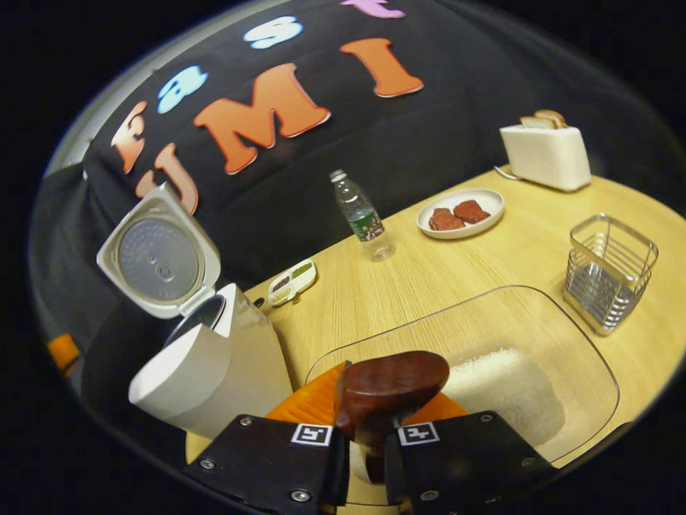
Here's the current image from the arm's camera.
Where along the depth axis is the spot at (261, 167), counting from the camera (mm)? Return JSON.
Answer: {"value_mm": 605}
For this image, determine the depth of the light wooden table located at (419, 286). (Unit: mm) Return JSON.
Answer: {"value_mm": 360}
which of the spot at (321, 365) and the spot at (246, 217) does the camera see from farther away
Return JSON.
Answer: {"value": "spot at (246, 217)"}
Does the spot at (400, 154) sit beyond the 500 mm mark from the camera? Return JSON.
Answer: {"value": true}
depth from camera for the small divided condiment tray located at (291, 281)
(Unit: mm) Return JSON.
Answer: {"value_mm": 622}
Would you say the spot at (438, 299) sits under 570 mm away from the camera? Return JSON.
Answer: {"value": true}
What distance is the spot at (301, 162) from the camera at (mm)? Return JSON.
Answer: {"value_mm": 604}
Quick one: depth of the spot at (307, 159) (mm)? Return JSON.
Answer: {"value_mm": 601}
